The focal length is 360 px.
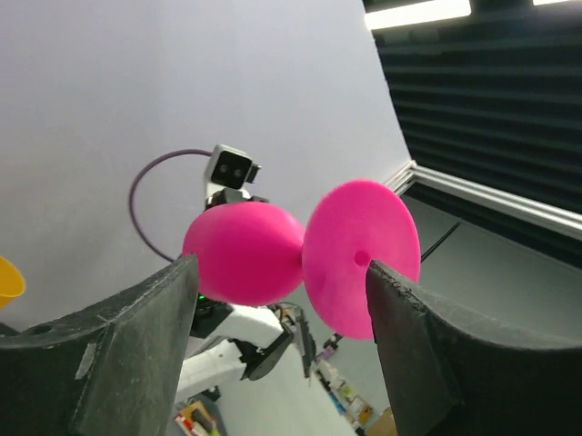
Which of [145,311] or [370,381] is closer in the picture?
[145,311]

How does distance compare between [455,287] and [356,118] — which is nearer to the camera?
[356,118]

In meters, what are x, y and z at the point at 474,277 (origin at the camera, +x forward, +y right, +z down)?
(2.921, 1.566, 0.473)

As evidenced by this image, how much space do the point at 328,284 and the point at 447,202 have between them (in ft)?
11.924

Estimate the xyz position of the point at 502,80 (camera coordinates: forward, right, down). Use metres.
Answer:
(2.222, 1.375, -0.884)

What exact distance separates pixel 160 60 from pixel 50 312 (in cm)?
54.9

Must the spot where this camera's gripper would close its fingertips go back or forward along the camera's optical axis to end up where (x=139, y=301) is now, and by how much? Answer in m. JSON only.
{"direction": "back", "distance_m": 0.054}

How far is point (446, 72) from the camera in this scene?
2522mm

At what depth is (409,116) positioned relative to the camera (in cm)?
317.8

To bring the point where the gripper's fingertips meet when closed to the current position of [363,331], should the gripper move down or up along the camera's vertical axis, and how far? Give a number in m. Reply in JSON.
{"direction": "down", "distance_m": 0.035}

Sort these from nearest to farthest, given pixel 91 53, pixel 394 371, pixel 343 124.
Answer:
pixel 394 371, pixel 91 53, pixel 343 124

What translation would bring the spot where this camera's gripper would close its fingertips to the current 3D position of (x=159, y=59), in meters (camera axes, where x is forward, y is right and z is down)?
(0.477, -0.220, -0.304)

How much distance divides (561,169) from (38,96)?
2794mm

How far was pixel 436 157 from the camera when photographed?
3175 millimetres

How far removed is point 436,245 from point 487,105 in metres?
1.350

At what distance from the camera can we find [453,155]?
3007 millimetres

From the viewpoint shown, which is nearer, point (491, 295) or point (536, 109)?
point (536, 109)

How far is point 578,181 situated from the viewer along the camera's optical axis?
2.229 meters

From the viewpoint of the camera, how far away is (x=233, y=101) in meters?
0.708

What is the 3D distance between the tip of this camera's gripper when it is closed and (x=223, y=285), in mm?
78

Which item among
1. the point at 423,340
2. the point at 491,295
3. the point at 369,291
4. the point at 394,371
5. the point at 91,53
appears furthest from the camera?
the point at 491,295

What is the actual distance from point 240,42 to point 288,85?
0.130 meters

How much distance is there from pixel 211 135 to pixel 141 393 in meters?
0.669

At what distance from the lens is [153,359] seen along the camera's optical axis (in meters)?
0.101

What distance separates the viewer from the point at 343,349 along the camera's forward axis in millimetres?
3078

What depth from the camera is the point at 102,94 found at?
613 mm

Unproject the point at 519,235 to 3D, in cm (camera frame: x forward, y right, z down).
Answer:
(292.2, 194.8, 12.8)
